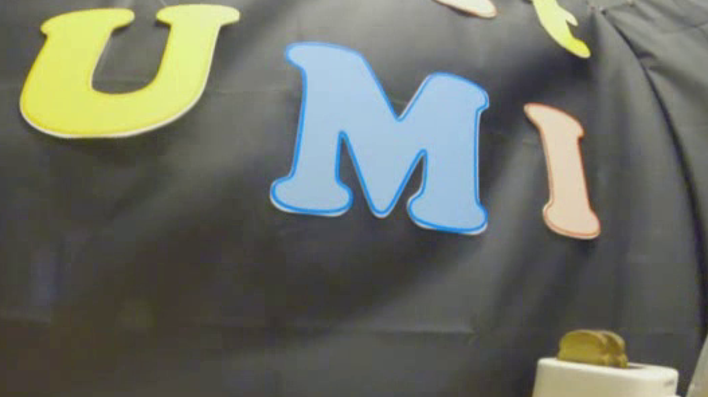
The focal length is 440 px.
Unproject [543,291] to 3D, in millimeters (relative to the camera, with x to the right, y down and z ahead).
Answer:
(348, 165, 706)

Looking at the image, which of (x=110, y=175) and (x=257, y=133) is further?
(x=257, y=133)

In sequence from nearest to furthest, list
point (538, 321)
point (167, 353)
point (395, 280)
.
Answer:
point (167, 353)
point (395, 280)
point (538, 321)

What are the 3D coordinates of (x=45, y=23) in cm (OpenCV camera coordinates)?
(-52.1, -42.6, 58.8)

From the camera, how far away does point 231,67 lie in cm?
65.4

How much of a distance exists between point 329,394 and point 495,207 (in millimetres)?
447

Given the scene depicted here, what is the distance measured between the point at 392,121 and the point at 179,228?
15.37 inches

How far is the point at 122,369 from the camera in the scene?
1.554 ft

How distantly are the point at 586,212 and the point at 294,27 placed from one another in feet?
2.223

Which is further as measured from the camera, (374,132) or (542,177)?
(542,177)

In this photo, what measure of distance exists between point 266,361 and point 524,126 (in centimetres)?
69.4

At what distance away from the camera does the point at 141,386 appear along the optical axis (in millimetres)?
475

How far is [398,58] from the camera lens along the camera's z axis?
2.518 ft

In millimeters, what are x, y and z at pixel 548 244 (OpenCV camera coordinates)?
(365, 74, 740)

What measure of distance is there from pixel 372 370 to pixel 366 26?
69.6 cm

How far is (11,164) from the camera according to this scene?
0.486 m

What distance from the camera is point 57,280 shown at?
470mm

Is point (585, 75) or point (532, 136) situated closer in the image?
point (532, 136)

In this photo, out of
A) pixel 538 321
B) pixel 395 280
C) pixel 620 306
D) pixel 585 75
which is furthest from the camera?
pixel 585 75

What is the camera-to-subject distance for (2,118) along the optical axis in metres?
0.502

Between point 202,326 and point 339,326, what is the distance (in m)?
0.193

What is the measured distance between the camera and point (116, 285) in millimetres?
498

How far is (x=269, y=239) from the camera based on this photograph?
0.581 m
